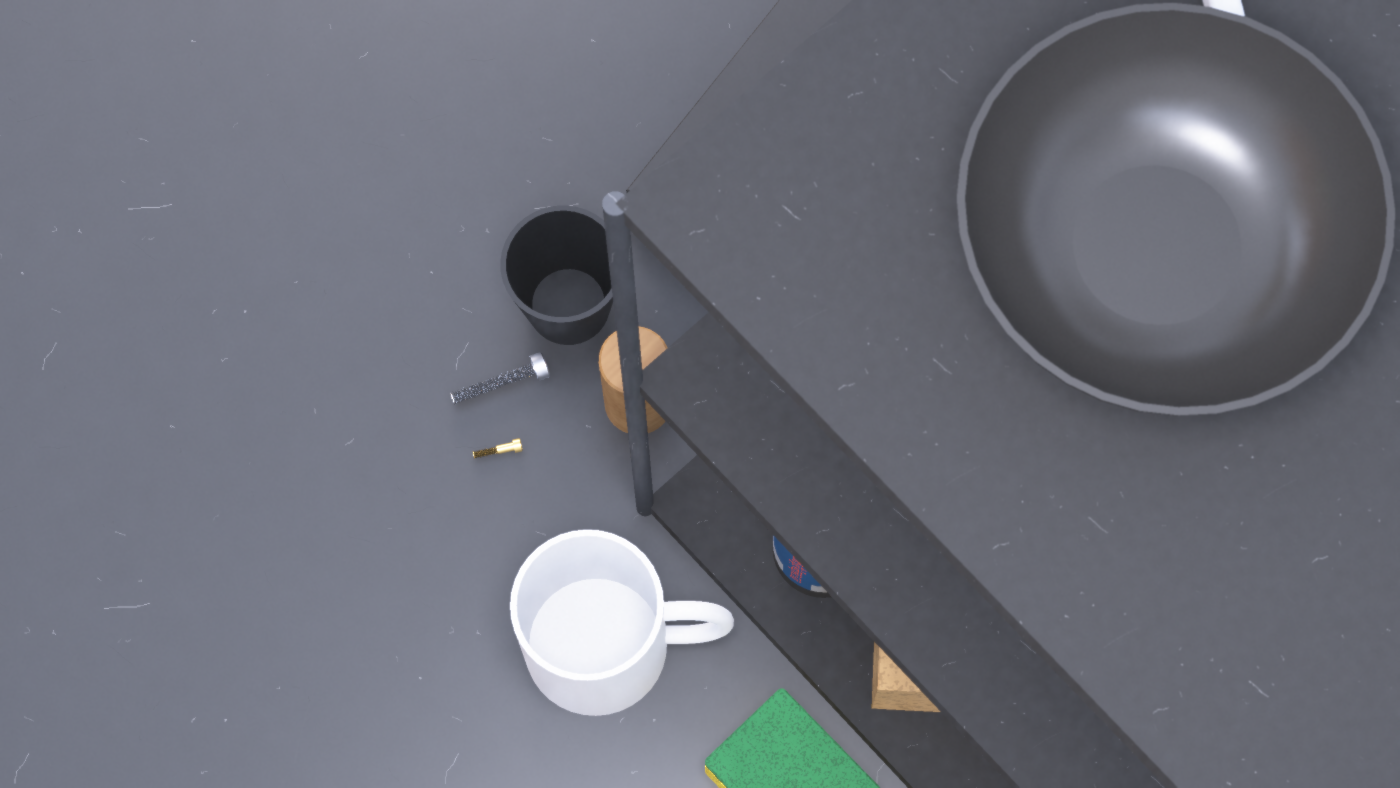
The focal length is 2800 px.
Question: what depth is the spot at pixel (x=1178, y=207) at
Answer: 1.1m

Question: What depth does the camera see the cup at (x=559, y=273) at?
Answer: 1.6m

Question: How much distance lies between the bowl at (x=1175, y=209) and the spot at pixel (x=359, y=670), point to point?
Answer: 0.6m

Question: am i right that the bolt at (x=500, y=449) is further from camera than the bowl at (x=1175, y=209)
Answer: Yes

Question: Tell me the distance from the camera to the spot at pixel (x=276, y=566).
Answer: 1.6m

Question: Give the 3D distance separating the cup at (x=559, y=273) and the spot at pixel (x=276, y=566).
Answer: 0.2m

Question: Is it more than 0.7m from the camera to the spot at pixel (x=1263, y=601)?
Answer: Yes

